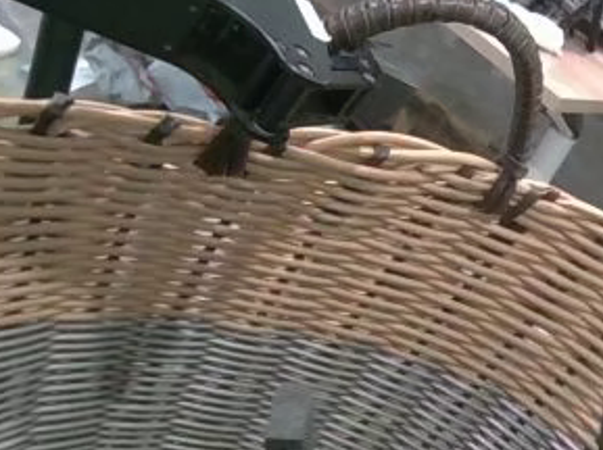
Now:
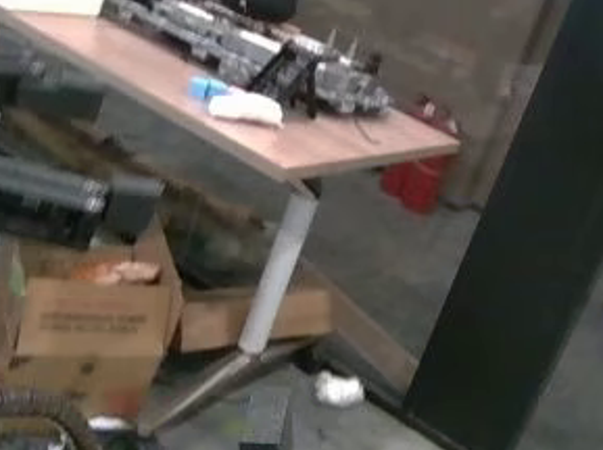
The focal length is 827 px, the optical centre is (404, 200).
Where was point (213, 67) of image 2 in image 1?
out of view
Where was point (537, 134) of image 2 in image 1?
out of view
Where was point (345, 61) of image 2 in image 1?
out of view
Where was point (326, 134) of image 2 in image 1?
out of view
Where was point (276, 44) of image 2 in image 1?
out of view
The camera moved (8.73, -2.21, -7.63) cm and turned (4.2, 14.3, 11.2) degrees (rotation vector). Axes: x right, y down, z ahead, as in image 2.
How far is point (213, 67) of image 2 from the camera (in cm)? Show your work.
Match in image 1: out of view, so can't triangulate
Depth ≈ 165.3 cm
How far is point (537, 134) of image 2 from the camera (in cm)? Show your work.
Match in image 1: out of view, so can't triangulate
Depth ≈ 180.1 cm
